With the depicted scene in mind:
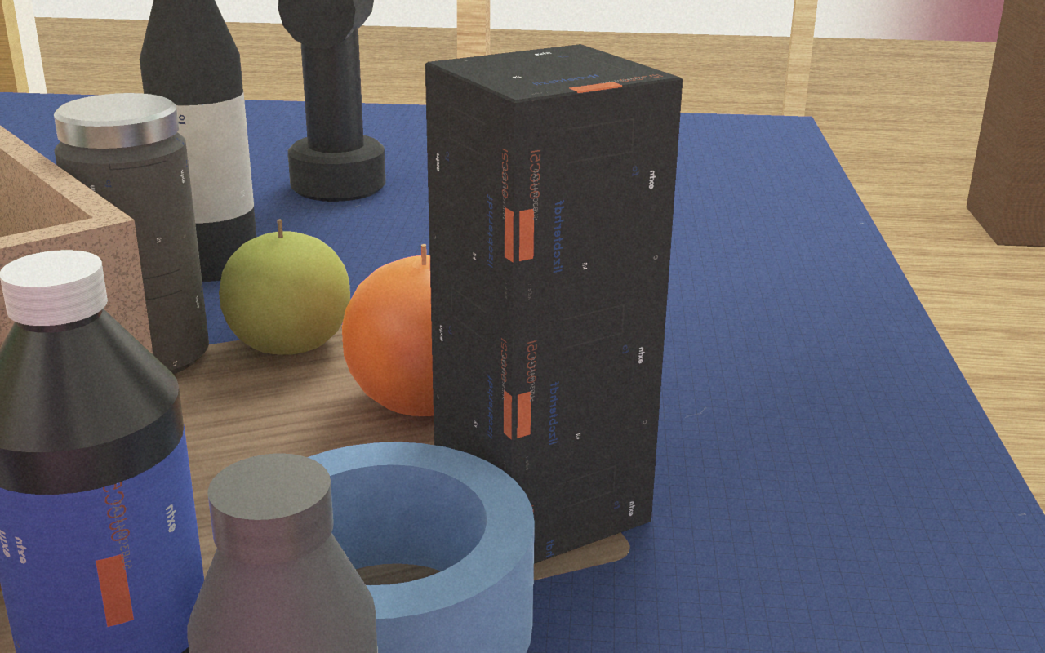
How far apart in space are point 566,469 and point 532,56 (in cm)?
16.5

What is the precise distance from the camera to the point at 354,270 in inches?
30.14

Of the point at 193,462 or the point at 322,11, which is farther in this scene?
the point at 322,11

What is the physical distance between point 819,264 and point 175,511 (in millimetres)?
518

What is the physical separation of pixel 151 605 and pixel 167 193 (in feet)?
0.852

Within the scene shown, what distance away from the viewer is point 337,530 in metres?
0.464

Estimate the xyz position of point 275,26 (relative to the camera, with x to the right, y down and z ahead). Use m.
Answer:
(-1.037, -1.260, 4.870)

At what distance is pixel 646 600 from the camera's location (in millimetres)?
461

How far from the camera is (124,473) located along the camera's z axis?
367mm

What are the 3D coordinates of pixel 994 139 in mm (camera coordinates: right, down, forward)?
(1098, -434, 2694)

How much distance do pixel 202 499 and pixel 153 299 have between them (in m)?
0.130

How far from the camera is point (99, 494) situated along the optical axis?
0.364 m

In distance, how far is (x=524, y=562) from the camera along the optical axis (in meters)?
0.409

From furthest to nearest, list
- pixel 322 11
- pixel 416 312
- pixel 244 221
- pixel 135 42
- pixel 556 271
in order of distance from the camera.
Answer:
pixel 135 42, pixel 322 11, pixel 244 221, pixel 416 312, pixel 556 271

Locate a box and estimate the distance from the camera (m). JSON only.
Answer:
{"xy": [553, 276], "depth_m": 0.428}

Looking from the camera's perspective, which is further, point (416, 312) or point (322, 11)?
point (322, 11)

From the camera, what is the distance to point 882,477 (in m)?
0.545

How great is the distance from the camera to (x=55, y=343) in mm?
358
